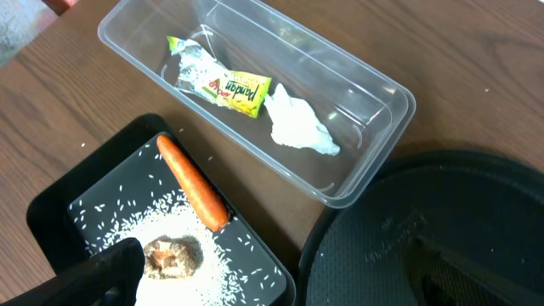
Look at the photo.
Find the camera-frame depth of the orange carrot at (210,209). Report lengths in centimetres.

30.4 centimetres.

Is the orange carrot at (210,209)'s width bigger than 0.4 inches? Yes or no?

Yes.

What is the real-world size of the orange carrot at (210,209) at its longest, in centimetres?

13.5 centimetres.

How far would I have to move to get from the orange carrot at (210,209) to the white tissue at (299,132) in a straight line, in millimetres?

131 millimetres.

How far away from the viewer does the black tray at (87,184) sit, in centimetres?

33.8 centimetres.

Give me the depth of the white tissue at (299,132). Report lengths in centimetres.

31.2 centimetres.

